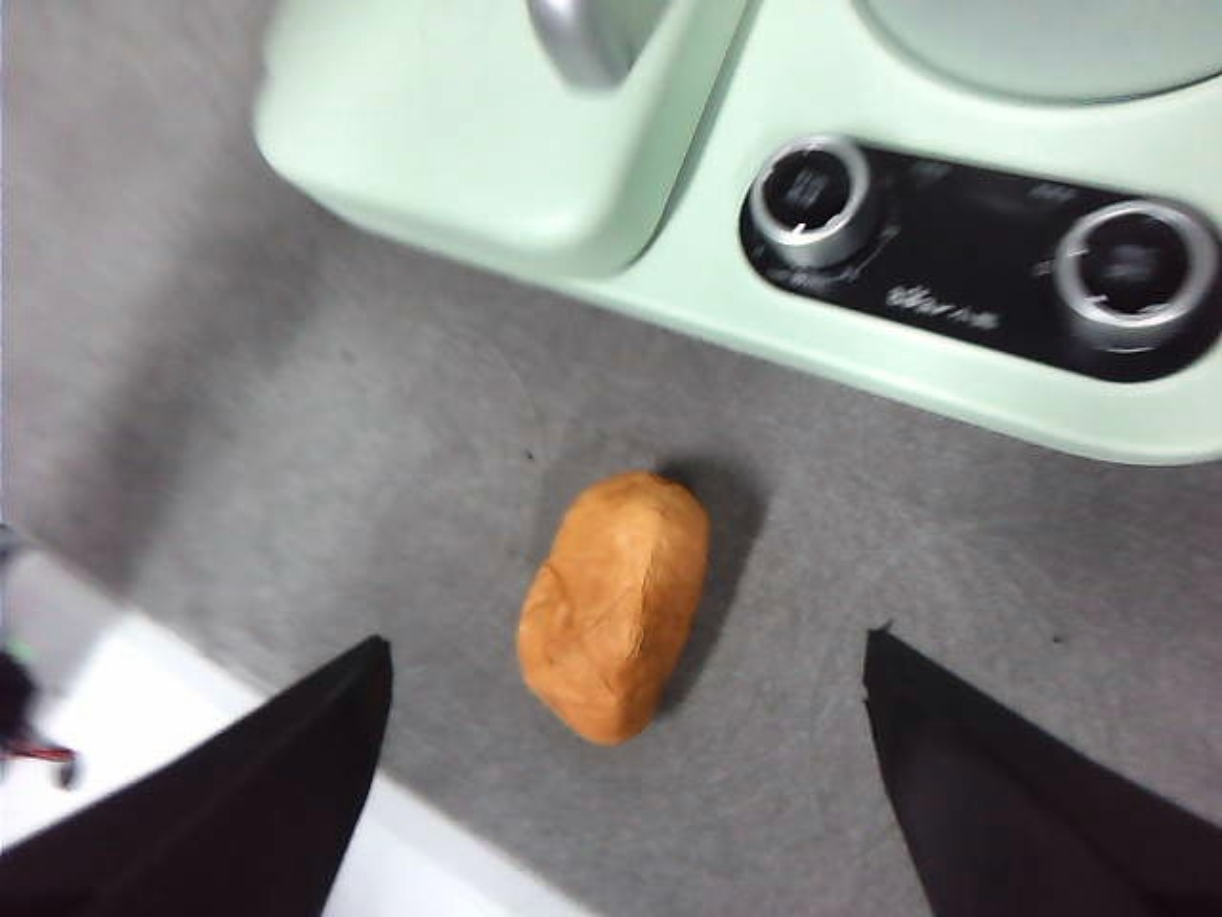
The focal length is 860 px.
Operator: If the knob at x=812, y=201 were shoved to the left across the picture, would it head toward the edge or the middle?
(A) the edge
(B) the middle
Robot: (B) the middle
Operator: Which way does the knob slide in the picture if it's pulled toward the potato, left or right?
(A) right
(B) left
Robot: (B) left
